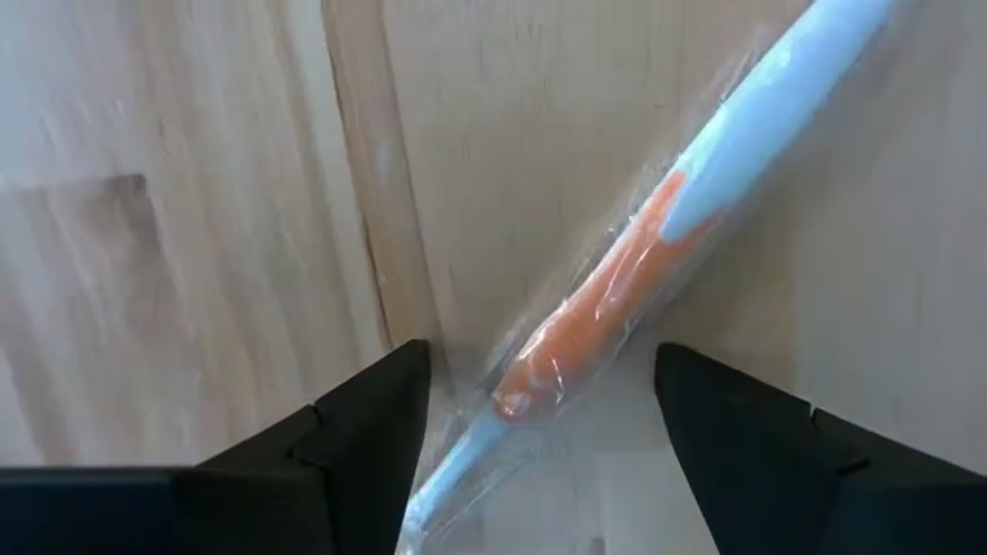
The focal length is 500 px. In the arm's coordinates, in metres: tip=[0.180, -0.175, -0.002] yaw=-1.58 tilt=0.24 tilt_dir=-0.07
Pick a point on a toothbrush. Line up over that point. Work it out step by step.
Toothbrush: at (759, 121)
Spot straight below the gripper: (542, 369)
Offset right in the picture ~ 0.040 m
Offset up in the picture ~ 0.051 m
Picture right, in the arm's axes = (cos(yaw), sin(yaw)) = (cos(-1.58), sin(-1.58)) = (-0.009, -1.000)
Picture up, in the arm's axes = (-sin(yaw), cos(yaw)) = (1.000, -0.009)
Move = offset right * picture right + offset up * picture up = 0.040 * (-0.009, -1.000) + 0.051 * (1.000, -0.009) = (0.051, -0.040) m
New position = tip + move = (0.180, -0.175) + (0.051, -0.040) = (0.231, -0.215) m
Distance to move = sqrt(0.051**2 + (-0.040)**2) = 0.065 m
Lined up already (within 0.02 m)? 0.065 >= 0.02, so no
